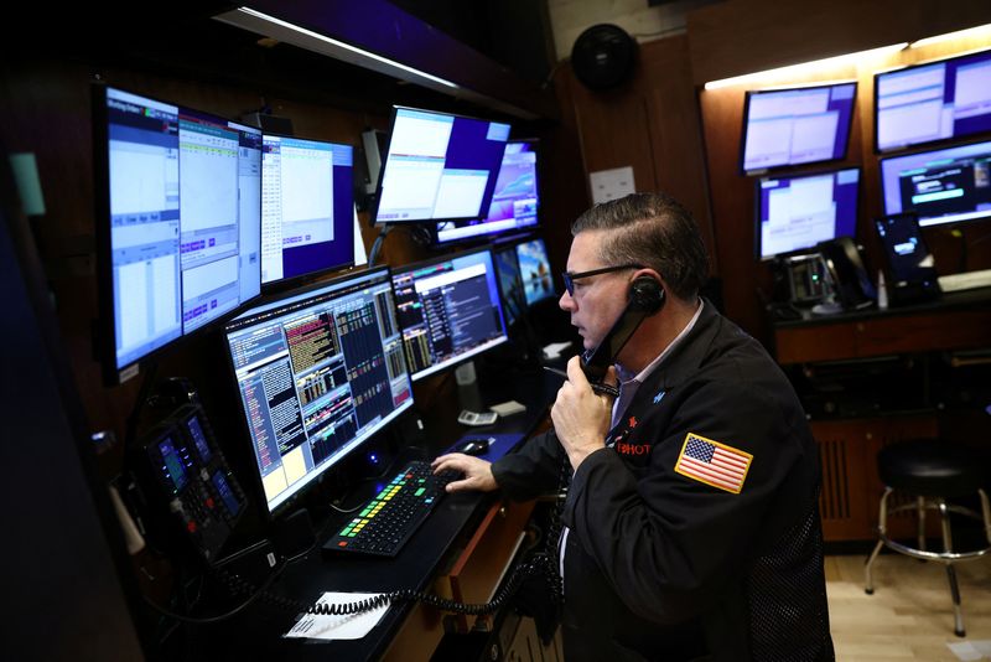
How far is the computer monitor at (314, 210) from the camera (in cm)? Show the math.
Endpoints: (302, 138), (302, 278)
True size ≈ 35.0 cm
Size in pixels = 278 − 138 = 140 px
Focal length ≈ 700 px
Depth = focal length × true size ÷ size in pixels = 700 × 35.0 ÷ 140 = 175.0 cm
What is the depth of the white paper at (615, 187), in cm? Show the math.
Endpoints: (590, 188), (635, 181)
True size ≈ 27.1 cm
Size in pixels = √((635 − 590)² + (188 − 181)²) = 46 px
Depth = focal length × true size ÷ size in pixels = 700 × 27.1 ÷ 46 = 412.4 cm
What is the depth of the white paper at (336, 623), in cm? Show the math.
Endpoints: (283, 637), (389, 603)
True size ≈ 19.1 cm
Size in pixels = √((389 − 283)² + (637 − 603)²) = 111 px
Depth = focal length × true size ÷ size in pixels = 700 × 19.1 ÷ 111 = 120.5 cm
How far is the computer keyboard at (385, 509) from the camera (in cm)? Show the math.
Endpoints: (340, 553), (430, 464)
True size ≈ 28.5 cm
Size in pixels = √((430 − 340)² + (553 − 464)²) = 127 px
Depth = focal length × true size ÷ size in pixels = 700 × 28.5 ÷ 127 = 157.1 cm
